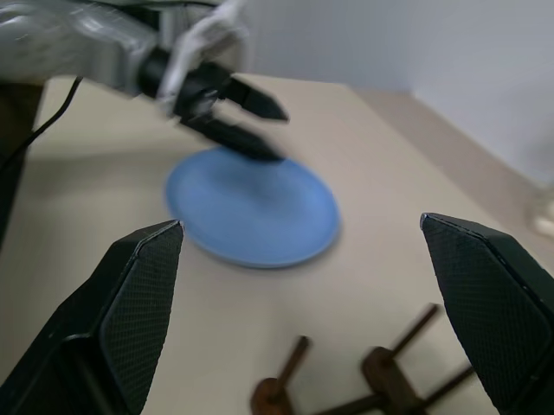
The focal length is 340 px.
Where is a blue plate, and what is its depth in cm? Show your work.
Position in the image: (258, 215)
Opposite edges: (166, 196), (339, 225)
Span in pixels = √((339 - 166)² + (225 - 196)²) = 175 px
Physical span ≈ 18.6 cm
Depth = focal length × physical span / span in pixels = 340 × 18.6 / 175 = 36.1 cm
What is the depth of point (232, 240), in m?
0.34
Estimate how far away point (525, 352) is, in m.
0.06
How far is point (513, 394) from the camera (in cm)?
6.4
